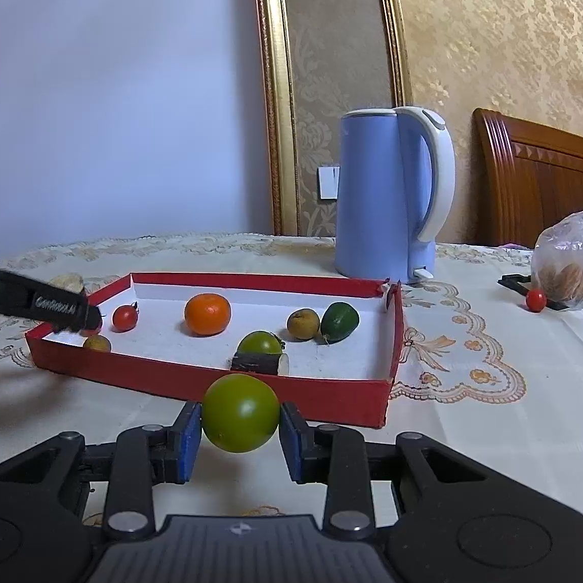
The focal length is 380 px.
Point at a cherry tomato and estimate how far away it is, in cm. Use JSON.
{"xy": [124, 319], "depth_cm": 37.9}
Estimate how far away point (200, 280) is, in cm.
44.0
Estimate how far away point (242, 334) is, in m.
0.36
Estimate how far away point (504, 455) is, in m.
0.18
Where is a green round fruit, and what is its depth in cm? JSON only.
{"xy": [239, 408], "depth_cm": 13.3}
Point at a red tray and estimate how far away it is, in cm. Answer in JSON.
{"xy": [166, 367], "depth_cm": 25.4}
